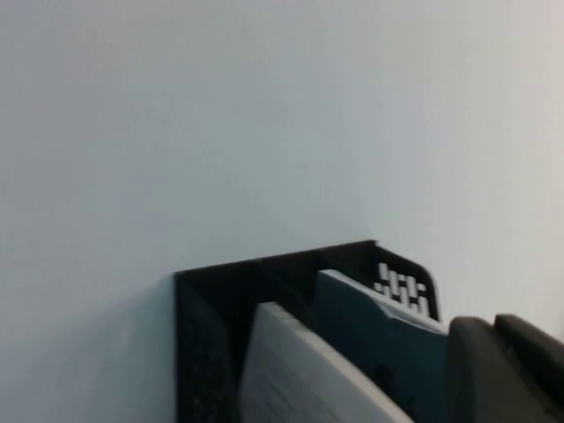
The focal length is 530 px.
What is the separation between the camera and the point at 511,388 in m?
0.078

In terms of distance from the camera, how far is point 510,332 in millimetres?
100

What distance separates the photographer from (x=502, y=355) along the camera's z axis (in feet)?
0.294

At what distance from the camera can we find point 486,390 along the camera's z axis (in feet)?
0.259
